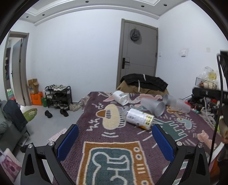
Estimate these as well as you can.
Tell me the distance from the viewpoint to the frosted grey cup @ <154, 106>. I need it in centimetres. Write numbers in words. Forty-one centimetres.
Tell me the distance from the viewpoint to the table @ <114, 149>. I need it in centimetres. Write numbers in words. Twenty-three centimetres.
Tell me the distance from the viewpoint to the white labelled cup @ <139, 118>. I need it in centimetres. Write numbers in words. Thirty-two centimetres.
